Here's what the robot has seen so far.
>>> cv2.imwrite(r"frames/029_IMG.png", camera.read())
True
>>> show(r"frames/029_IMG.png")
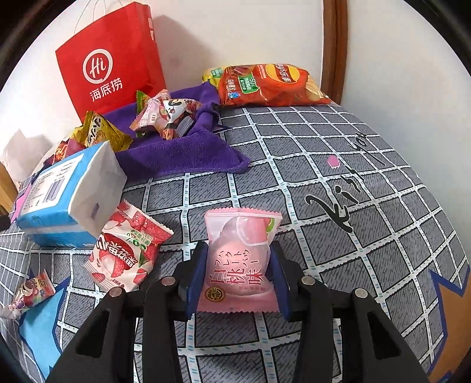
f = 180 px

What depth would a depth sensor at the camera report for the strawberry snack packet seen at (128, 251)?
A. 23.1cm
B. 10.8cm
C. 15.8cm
B
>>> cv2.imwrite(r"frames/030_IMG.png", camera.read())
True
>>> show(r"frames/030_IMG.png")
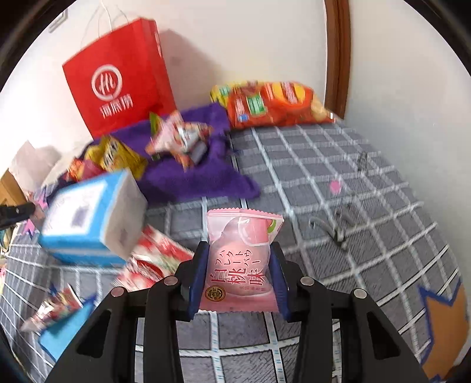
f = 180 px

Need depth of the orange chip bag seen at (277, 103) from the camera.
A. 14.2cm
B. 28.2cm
B
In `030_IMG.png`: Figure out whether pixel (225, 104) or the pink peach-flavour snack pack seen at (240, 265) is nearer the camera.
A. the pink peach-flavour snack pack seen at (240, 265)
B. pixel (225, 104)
A
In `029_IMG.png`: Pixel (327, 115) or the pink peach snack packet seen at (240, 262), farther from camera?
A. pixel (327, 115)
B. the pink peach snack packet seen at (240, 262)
A
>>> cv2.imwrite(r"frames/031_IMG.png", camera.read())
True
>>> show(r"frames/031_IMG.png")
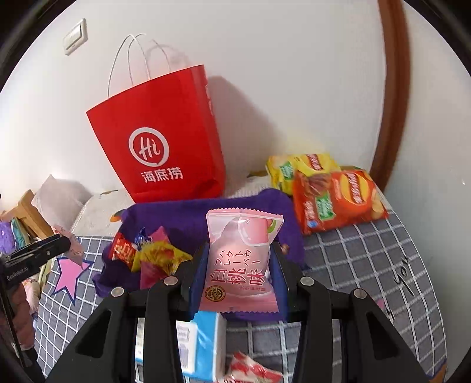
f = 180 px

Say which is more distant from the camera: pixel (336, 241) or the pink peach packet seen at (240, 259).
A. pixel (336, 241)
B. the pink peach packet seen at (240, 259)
A
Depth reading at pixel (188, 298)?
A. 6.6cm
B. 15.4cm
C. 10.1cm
A
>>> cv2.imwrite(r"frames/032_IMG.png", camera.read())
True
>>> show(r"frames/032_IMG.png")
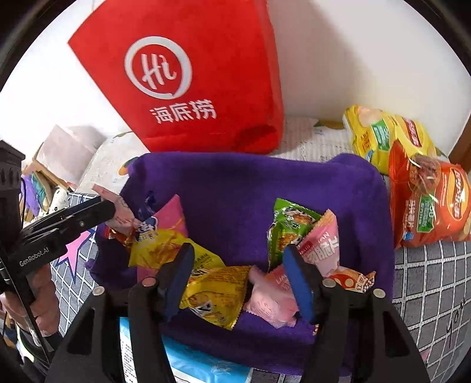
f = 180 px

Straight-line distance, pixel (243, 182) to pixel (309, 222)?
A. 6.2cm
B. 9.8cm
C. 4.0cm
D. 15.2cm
B
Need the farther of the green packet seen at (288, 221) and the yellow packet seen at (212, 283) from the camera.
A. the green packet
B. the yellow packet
A
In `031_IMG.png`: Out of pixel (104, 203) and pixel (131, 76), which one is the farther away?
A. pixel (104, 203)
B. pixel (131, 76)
A
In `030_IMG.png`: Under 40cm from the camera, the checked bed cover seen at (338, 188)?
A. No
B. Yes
B
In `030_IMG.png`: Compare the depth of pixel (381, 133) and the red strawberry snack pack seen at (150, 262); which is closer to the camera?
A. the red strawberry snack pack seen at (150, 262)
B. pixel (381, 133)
A
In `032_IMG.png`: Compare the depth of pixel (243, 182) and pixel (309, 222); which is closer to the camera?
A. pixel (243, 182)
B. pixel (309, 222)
B
